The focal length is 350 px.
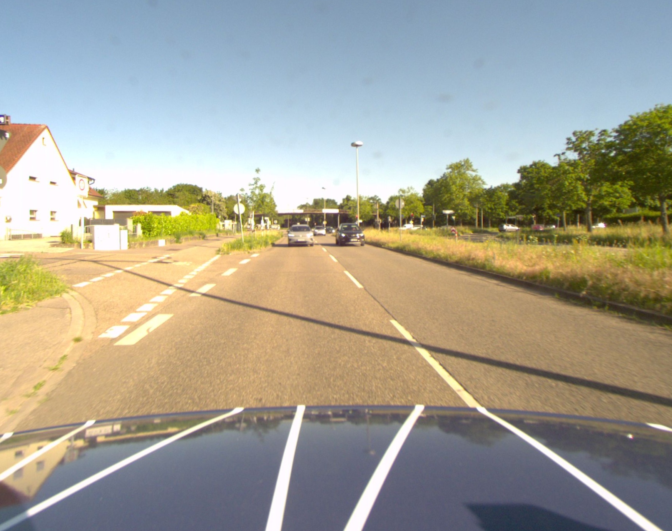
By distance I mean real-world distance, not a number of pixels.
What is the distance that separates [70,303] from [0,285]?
3.92 ft

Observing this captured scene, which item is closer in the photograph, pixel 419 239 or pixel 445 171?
pixel 419 239

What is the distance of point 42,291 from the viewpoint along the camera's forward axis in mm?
6602

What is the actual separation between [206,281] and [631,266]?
994 cm

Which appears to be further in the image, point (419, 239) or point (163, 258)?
point (419, 239)

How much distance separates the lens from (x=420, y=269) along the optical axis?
41.3 feet

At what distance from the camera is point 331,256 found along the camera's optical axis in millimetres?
16878

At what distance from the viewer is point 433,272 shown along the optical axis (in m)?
11.6

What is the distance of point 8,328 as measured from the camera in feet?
16.3

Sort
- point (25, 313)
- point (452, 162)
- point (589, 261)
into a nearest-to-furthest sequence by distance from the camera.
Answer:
point (25, 313)
point (589, 261)
point (452, 162)

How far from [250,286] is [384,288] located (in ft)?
11.4

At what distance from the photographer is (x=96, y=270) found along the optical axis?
1041 cm

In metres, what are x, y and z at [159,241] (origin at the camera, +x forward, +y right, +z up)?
(20.42, -10.88, 1.51)

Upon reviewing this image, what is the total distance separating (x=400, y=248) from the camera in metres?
19.5

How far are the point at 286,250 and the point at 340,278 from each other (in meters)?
11.5

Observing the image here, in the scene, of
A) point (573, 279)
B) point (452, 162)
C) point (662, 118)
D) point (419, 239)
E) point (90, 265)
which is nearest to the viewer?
point (573, 279)

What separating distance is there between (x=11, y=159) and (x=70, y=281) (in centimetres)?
1722

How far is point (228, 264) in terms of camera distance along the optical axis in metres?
13.5

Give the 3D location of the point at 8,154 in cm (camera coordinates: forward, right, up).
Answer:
(1862, -1973, 659)

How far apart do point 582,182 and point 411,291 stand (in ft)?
137

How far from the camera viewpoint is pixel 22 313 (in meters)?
5.67

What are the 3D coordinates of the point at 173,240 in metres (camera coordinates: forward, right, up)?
(22.55, -11.05, 1.70)

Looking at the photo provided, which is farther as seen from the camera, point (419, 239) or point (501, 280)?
point (419, 239)
